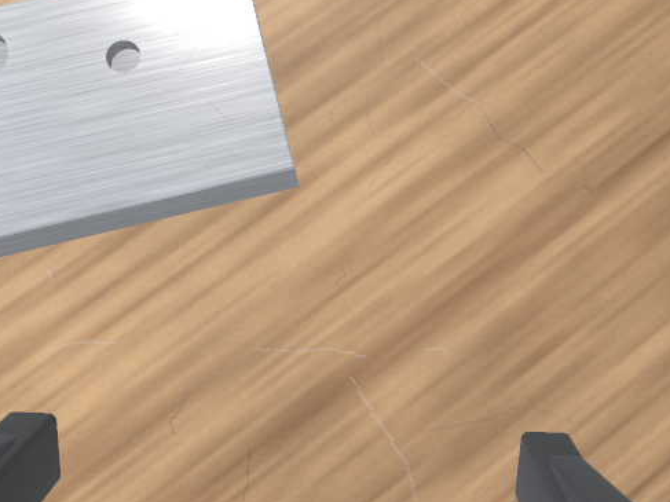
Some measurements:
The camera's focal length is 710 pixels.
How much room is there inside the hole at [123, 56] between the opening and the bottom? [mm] 4
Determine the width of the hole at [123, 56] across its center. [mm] 9
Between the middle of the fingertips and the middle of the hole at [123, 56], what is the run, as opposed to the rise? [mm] 104
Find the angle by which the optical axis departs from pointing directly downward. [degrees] 12
